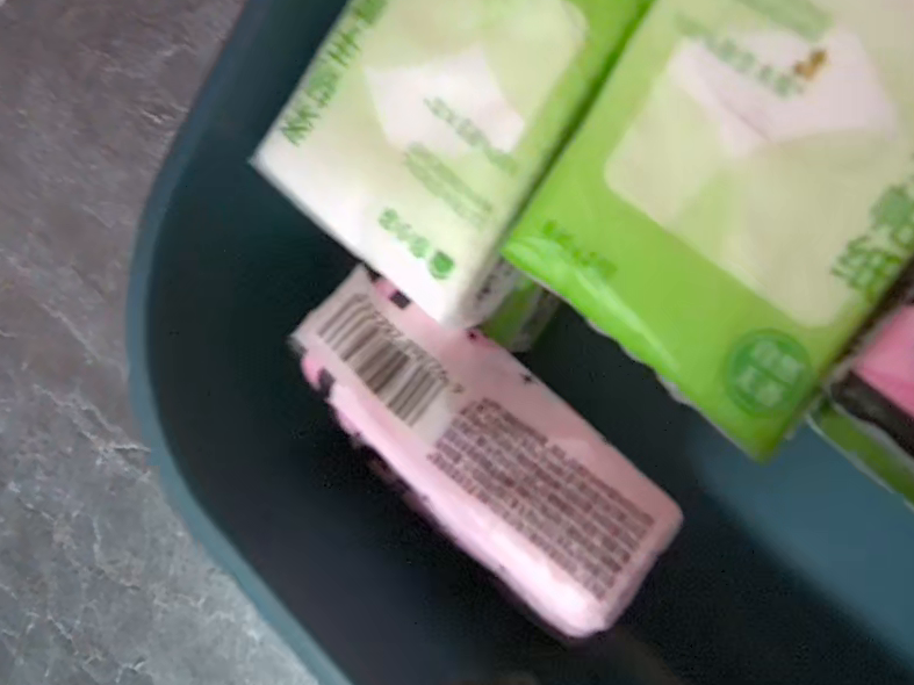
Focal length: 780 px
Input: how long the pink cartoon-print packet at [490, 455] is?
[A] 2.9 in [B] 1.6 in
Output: A
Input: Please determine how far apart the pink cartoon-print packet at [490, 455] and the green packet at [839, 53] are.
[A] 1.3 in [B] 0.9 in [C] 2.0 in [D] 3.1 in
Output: D
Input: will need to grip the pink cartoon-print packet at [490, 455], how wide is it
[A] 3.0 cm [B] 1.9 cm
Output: A
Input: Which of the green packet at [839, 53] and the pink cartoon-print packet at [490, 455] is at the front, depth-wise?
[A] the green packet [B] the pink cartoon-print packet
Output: A
